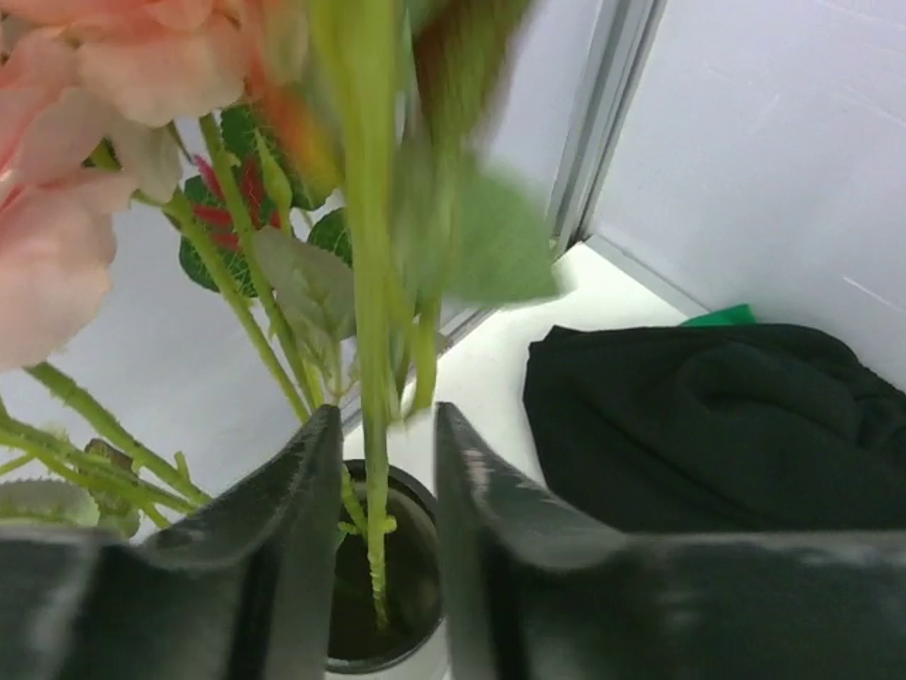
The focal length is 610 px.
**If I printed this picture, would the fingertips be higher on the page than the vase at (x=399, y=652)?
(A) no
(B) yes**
B

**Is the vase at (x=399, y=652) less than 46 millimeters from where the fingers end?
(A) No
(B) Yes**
A

